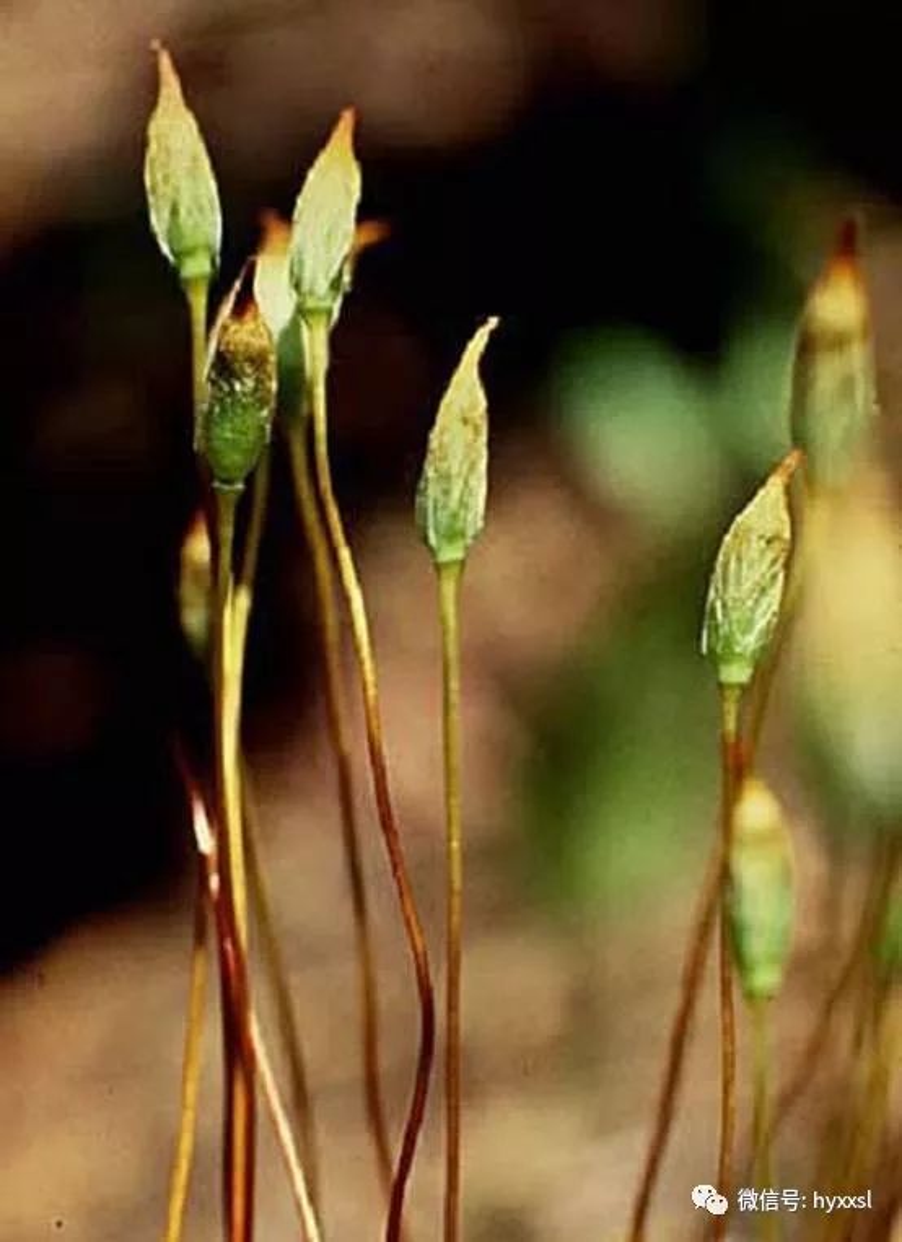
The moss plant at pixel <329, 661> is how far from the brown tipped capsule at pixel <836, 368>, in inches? 0.6 in
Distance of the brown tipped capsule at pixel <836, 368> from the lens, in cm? 7.9 cm
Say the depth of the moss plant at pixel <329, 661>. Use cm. 8.4 cm
